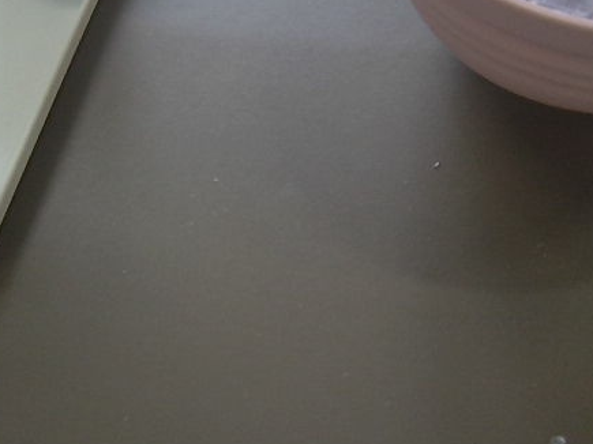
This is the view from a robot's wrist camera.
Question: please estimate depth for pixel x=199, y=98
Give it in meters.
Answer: About 0.333 meters

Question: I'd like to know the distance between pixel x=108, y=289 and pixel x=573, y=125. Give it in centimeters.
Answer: About 23.1 centimeters

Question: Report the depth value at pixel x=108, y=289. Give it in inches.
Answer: About 11.6 inches

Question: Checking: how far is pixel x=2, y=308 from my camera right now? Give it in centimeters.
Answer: About 29.7 centimeters

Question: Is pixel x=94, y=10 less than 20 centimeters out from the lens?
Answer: No

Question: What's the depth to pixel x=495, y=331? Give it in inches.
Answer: About 10.4 inches

